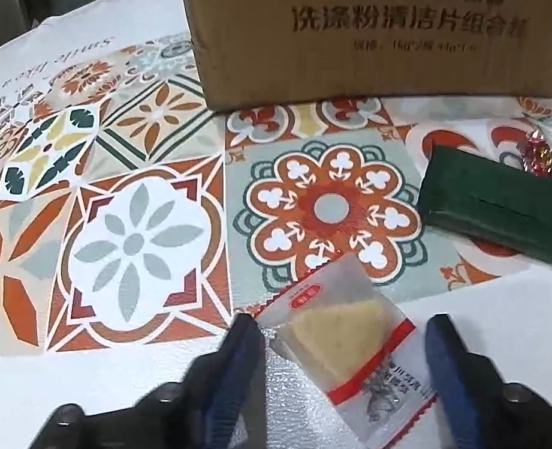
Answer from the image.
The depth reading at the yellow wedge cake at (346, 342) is 4.4 inches.
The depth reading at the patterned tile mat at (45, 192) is 7.6 inches.
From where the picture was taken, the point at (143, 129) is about 8.4 inches away.
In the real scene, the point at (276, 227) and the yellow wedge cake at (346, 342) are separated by 2.4 inches, point to point.
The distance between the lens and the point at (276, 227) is 6.1 inches.
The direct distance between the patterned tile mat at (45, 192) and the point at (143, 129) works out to 2.9 inches.
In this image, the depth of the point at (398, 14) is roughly 6.1 inches.
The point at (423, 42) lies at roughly 6.6 inches from the camera.
